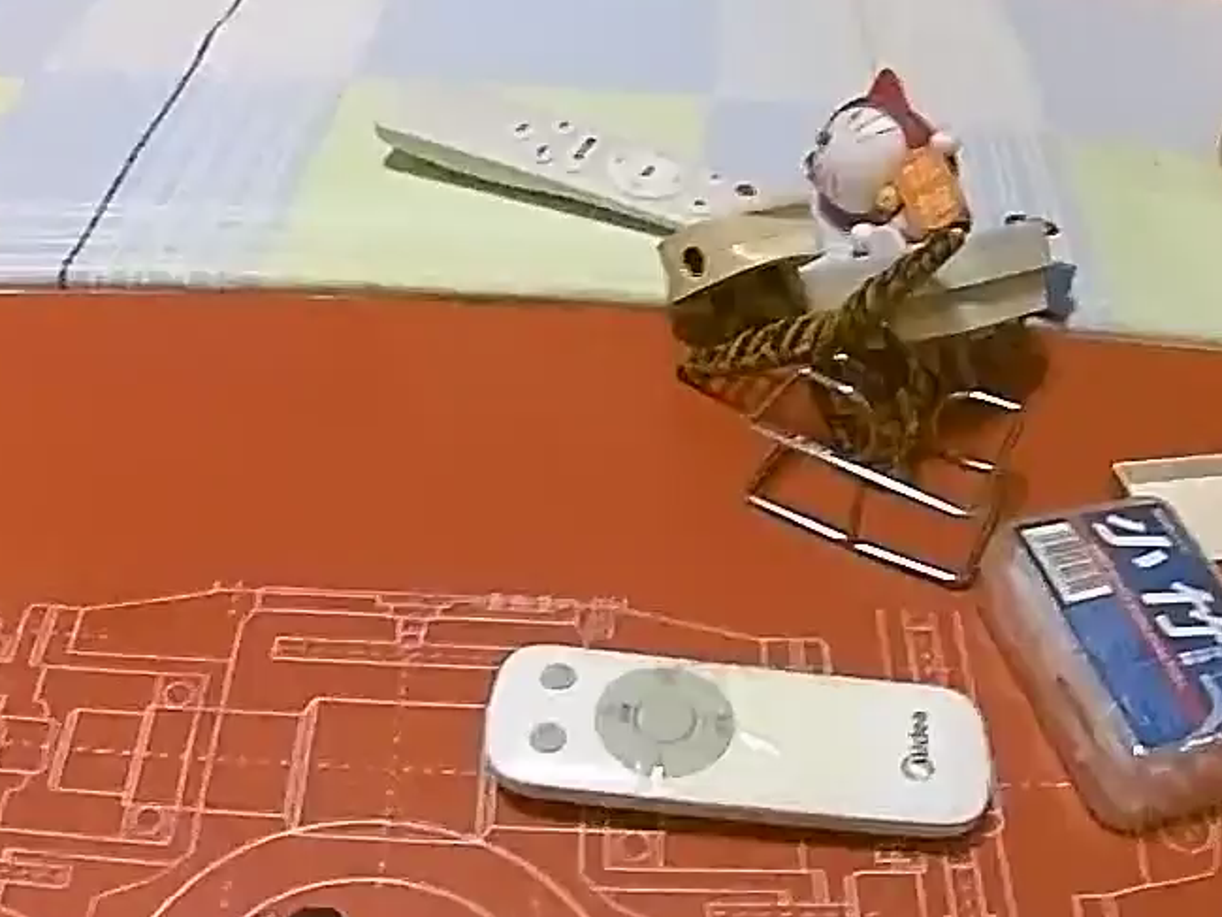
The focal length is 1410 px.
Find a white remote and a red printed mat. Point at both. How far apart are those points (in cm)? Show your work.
White remote: at (737, 737), depth ≈ 32.6 cm
Red printed mat: at (74, 821), depth ≈ 29.8 cm
Difference across the image ≈ 15.7 cm
Depth difference = 32.6 − 29.8 = 2.8 cm
Distance = √(difference across the image² + depth difference²) = √(15.7² + 2.8²) = 15.9 cm
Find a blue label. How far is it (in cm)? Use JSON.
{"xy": [1143, 669], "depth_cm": 33.6}
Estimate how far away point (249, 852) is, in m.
0.302
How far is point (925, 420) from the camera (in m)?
0.418
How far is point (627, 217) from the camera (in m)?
0.486
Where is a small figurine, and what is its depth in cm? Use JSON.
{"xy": [889, 160], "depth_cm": 47.2}
